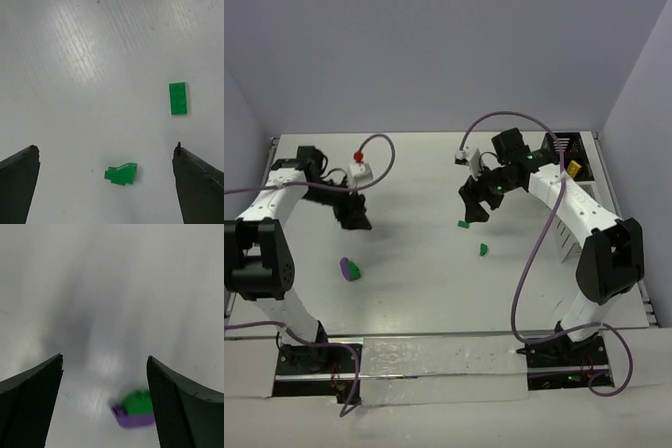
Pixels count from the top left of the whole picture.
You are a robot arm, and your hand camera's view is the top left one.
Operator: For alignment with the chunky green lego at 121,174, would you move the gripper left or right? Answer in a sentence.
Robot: Horizontally, the chunky green lego at 121,174 is offset from the gripper to the right.
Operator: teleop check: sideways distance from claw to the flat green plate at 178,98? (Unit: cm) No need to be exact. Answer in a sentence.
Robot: Centering the tool tip on the flat green plate at 178,98 calls for a sideways translation of 7 cm to the right.
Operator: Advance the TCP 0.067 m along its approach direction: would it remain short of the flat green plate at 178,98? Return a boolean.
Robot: True
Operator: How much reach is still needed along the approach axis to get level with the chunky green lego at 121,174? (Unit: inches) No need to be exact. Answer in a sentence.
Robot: In the gripper's forward direction, the gap from the tips to the chunky green lego at 121,174 measures 2 in.
